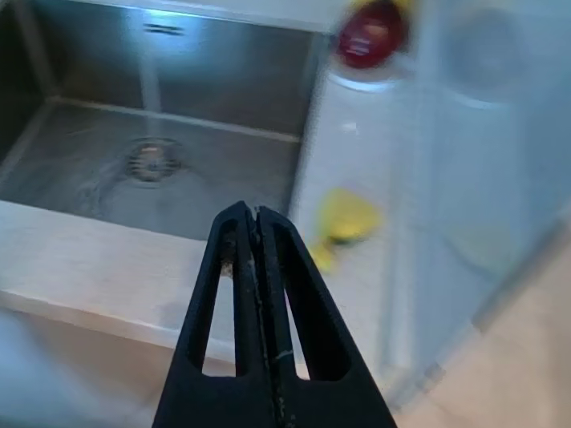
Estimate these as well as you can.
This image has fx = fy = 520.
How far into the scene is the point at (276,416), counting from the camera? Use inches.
roughly 3.0 inches
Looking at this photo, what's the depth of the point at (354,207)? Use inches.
roughly 22.4 inches
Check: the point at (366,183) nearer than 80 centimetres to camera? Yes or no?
yes
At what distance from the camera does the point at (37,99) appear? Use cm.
roughly 88.0 centimetres
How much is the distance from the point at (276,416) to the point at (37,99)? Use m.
roughly 0.949 metres
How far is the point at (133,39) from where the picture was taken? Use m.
roughly 0.822 metres
